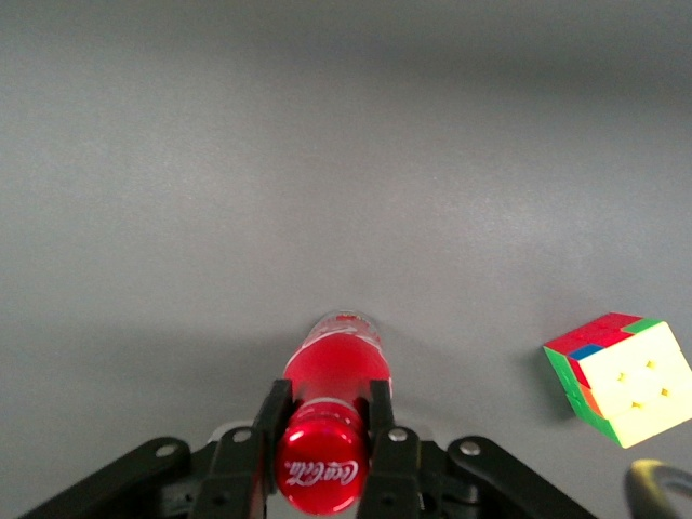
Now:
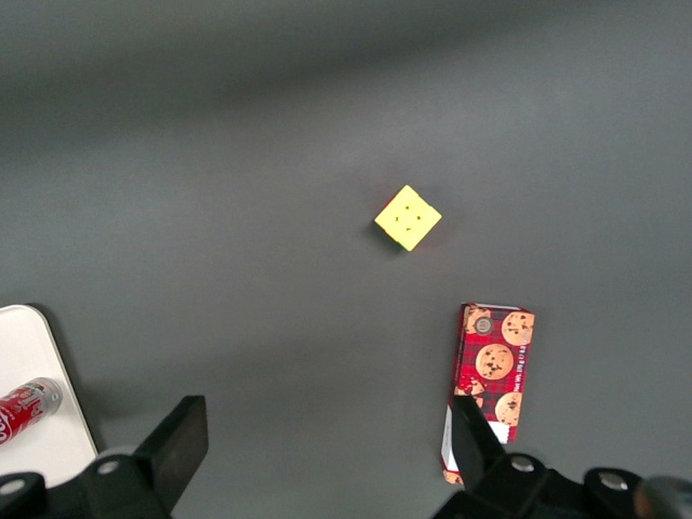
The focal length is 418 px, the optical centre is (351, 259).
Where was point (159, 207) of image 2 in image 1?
[202, 184]
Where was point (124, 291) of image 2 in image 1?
[86, 293]
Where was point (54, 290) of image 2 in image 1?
out of view
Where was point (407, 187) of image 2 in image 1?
[664, 326]
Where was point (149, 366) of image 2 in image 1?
[67, 431]
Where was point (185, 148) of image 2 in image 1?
[284, 110]
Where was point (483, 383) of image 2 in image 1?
out of view
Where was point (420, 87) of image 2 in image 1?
out of view
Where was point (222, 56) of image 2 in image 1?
out of view
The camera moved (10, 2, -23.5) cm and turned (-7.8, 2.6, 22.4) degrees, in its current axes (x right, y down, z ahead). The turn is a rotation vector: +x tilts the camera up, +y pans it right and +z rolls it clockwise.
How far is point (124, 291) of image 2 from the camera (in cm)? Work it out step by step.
Same point in image 1: (86, 293)
Lens distortion: small
Without the rotation = (86, 293) rotated by (7.8, -2.6, -22.4) degrees = (87, 341)
Disparity in y = 341 - 291 = 50 px
Pixels from centre = 341 - 259 = 82 px
Depth = (focal length * move down - pixels from centre * move ahead) / disparity = (418 * 2 - 82 * (-23.5)) / 50 = (836 - (-1927)) / 50 = 2763 / 50 = 55.3 cm
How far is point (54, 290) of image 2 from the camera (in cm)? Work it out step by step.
Same point in image 1: out of view, so can't triangulate
Estimated depth ~ 54.5 cm
